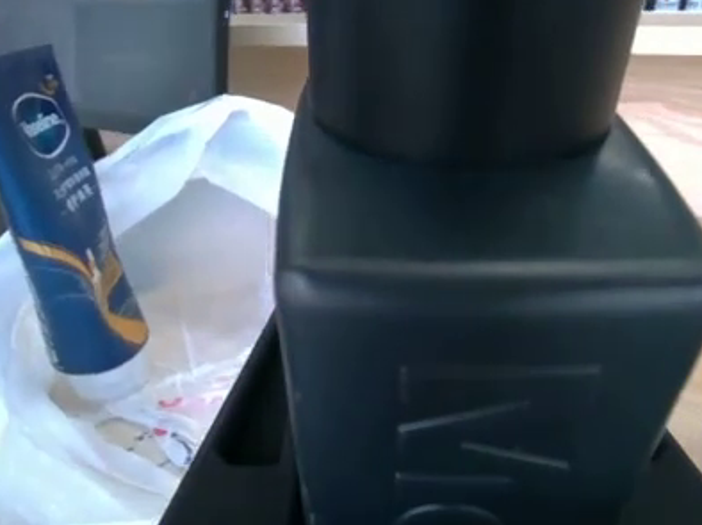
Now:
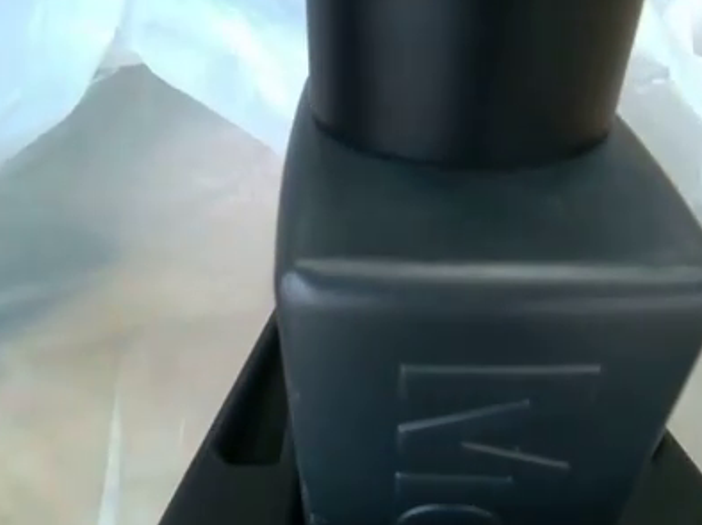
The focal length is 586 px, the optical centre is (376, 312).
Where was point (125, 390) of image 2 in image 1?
[190, 308]
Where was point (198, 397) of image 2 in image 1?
[221, 308]
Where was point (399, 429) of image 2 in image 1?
on the gripper
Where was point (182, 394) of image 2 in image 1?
[214, 307]
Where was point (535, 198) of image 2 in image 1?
on the gripper
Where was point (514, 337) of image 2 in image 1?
on the gripper
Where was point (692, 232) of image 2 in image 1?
on the gripper
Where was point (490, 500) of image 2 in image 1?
on the gripper
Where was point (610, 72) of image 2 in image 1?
on the gripper
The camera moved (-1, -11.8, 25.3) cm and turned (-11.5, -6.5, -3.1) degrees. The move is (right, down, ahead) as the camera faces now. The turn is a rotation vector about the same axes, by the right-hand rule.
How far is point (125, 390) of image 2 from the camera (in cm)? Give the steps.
Same point in image 1: (190, 308)
Lens distortion: small
With the camera's turn undone = (190, 308) rotated by (11.5, 6.5, 3.1) degrees = (261, 182)
Disparity in y = 182 - 390 = -208 px
Pixels from centre = 182 - 312 = -130 px
Depth = (focal length * move down - pixels from centre * move ahead) / disparity = (586 * (-11.8) - (-130) * 25.3) / (-208) = (-6914.8 - (-3289)) / (-208) = -3625.8 / (-208) = 17.4 cm
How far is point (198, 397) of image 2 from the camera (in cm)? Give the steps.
Same point in image 1: (221, 308)
Lens distortion: small
With the camera's turn undone = (221, 308) rotated by (11.5, 6.5, 3.1) degrees = (291, 183)
Disparity in y = 183 - 397 = -214 px
Pixels from centre = 183 - 312 = -129 px
Depth = (focal length * move down - pixels from centre * move ahead) / disparity = (586 * (-11.8) - (-129) * 25.3) / (-214) = (-6914.8 - (-3263.7)) / (-214) = -3651.1 / (-214) = 17.1 cm
